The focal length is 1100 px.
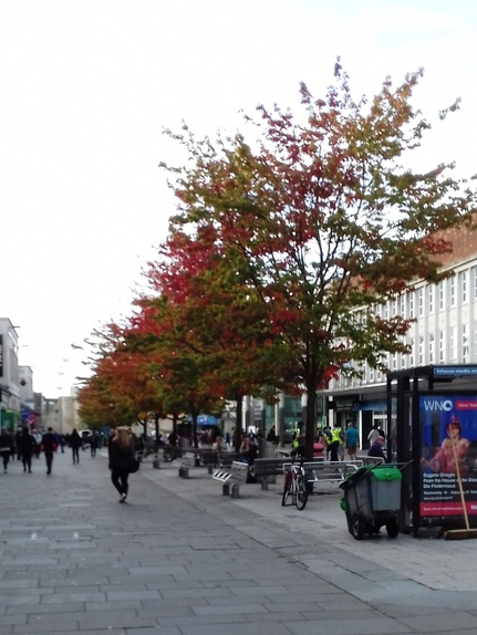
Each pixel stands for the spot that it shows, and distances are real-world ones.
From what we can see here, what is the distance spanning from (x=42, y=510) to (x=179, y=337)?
11.4 metres

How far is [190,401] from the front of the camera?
42.1m

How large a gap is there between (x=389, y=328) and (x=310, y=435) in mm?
3106

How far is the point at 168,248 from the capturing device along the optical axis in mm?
35049

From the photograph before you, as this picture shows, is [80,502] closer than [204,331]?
Yes

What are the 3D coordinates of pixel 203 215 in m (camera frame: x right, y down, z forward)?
(-0.79, -2.29, 24.54)

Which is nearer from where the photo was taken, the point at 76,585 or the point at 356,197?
the point at 76,585

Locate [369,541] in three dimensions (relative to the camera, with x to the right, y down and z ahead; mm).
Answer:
(1745, 2995, 14597)

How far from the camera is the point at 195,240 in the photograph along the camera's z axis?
26192 mm

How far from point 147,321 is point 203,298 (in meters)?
12.3

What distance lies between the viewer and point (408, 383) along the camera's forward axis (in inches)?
598

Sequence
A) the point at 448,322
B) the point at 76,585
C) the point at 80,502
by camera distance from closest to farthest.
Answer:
the point at 76,585, the point at 80,502, the point at 448,322

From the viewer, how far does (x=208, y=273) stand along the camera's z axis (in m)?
27.0

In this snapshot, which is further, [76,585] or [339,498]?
[339,498]

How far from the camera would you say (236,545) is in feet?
47.3

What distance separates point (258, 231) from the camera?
2418cm

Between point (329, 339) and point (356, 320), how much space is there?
202cm

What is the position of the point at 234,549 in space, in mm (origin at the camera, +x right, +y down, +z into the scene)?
(-57, 2975, 14021)

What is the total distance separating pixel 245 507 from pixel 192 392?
14.6 m

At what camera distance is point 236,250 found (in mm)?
24588

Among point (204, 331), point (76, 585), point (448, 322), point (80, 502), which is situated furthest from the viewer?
point (448, 322)

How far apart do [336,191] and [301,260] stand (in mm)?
1743

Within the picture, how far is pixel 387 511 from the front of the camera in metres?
14.6
